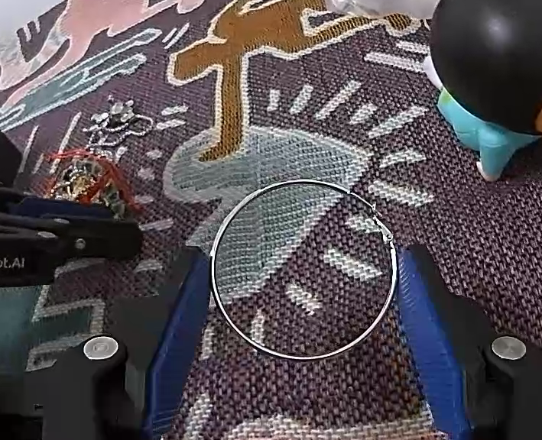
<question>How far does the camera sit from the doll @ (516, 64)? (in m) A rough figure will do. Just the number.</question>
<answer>0.12</answer>
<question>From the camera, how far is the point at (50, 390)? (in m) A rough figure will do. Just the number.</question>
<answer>0.07</answer>
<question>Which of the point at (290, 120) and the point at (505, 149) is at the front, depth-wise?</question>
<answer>point at (505, 149)</answer>
